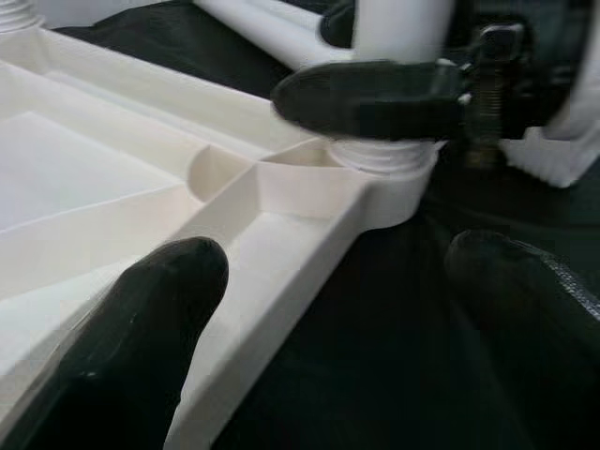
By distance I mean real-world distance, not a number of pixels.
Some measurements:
[INFO] distance the point at x=101, y=90 to the point at x=362, y=111: 20.4 cm.
[INFO] the point at x=51, y=35 / the point at x=91, y=31 distance: 15.5 cm.
[INFO] the point at x=362, y=111 depth value: 13.5 cm.
[INFO] depth reading for the point at x=51, y=35: 25.2 cm.
[INFO] the point at x=320, y=187 camera depth: 17.6 cm.
[INFO] the point at x=359, y=137 z-depth: 14.7 cm.
